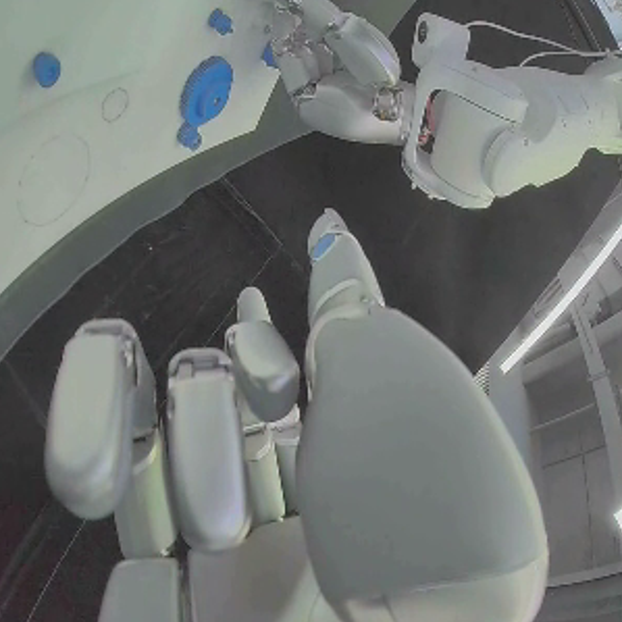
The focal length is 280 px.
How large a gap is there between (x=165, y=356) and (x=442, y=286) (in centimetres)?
105.6

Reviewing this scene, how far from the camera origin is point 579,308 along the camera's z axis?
1.96 metres

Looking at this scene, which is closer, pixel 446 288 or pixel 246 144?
pixel 246 144

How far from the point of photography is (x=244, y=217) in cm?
99.1

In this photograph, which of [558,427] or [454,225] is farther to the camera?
[558,427]

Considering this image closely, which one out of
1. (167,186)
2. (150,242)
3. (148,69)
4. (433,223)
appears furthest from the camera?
(433,223)

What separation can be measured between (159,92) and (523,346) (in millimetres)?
2617

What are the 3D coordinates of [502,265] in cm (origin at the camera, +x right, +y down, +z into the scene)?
(80.0, -17.3, 101.2)

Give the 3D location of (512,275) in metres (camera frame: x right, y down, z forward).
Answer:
(0.862, -0.142, 1.015)

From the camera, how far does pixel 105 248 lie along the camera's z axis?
270mm

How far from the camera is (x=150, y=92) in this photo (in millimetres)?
189

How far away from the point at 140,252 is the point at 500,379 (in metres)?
2.68

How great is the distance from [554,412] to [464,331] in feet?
6.97

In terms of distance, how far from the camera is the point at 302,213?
1.04 metres

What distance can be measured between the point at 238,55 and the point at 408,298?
40.91 inches

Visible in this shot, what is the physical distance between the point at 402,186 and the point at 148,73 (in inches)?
37.77

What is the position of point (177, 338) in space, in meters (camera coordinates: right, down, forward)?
(-0.415, 0.060, 0.822)

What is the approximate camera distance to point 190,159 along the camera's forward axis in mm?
322

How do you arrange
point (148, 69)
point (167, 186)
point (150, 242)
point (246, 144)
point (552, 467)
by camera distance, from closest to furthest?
point (148, 69)
point (167, 186)
point (246, 144)
point (150, 242)
point (552, 467)

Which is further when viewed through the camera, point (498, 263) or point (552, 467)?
point (552, 467)

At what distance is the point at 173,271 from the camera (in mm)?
861

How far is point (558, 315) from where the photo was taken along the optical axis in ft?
5.70

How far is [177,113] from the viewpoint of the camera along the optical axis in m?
0.24
